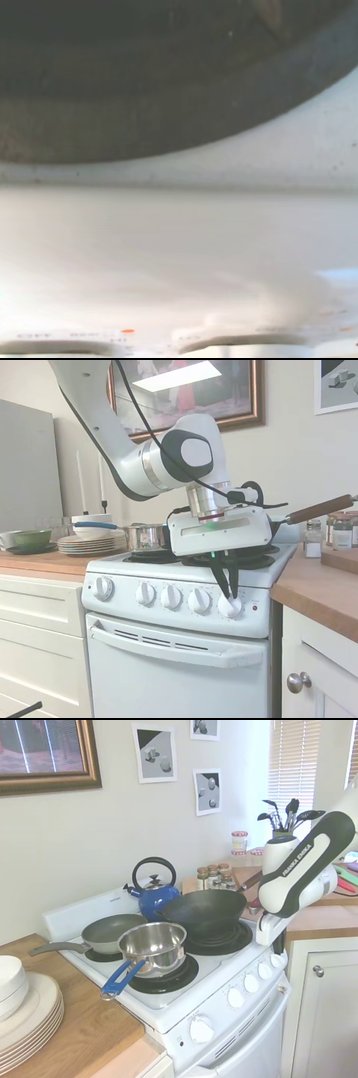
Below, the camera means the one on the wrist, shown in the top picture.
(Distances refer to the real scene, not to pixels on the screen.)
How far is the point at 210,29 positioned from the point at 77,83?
0.036 metres

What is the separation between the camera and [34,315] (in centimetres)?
11.1

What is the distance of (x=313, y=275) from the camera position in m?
0.114

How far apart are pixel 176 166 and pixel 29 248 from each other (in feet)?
0.129

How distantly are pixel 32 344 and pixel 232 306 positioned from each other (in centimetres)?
6.1

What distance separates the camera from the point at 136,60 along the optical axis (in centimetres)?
10.8

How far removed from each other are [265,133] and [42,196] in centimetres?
5.7

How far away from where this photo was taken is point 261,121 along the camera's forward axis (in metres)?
0.112

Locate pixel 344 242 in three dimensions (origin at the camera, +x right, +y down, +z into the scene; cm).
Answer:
(4.1, 1.6, 11.3)

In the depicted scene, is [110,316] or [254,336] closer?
[110,316]

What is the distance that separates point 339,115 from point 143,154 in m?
0.053

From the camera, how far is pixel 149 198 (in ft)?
0.338

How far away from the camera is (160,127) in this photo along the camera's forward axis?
0.343 feet

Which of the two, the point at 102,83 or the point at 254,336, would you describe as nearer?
the point at 102,83

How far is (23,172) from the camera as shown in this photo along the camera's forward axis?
4.07 inches

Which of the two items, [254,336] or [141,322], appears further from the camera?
[254,336]

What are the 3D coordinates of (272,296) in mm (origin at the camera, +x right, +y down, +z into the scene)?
(24, 30, 117)

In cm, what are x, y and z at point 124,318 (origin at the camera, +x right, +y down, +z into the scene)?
(-1.4, 3.7, 11.9)

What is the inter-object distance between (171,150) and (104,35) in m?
0.033

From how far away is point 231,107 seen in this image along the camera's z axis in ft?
0.355

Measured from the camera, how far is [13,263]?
3.80 inches
